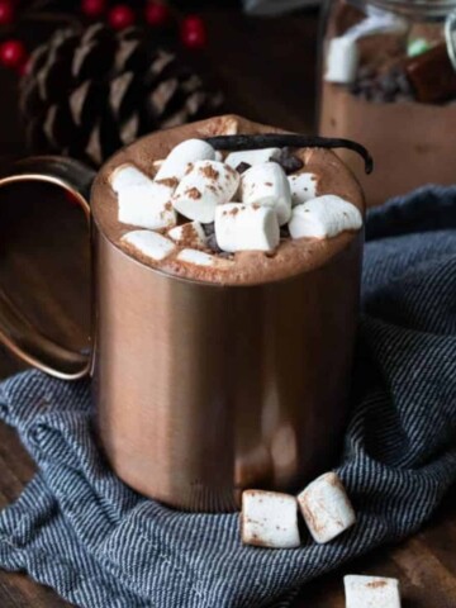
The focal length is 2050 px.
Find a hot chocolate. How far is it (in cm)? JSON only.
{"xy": [227, 204], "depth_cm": 62.8}
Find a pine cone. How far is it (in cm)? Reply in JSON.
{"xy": [107, 91], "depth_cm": 82.1}
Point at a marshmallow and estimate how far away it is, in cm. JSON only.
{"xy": [324, 218], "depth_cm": 62.5}
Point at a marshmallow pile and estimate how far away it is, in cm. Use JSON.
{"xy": [223, 203], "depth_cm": 63.1}
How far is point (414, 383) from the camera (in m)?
0.676
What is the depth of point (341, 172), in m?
0.654
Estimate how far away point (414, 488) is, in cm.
66.9
